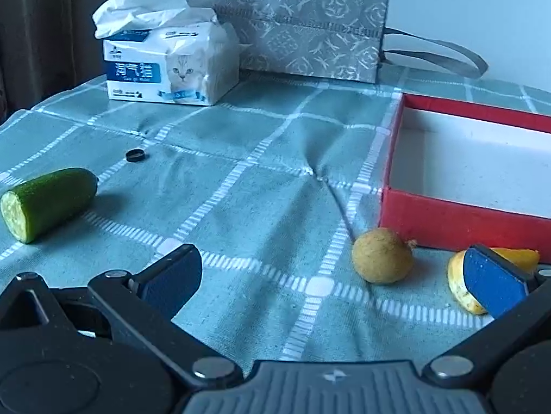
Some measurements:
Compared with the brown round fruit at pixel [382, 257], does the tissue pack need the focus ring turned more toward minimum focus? no
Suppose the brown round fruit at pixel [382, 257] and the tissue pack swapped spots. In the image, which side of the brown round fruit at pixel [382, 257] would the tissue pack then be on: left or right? right
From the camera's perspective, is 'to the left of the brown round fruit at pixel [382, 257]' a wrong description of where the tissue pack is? no
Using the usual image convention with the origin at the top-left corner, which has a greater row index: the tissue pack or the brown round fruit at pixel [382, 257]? the brown round fruit
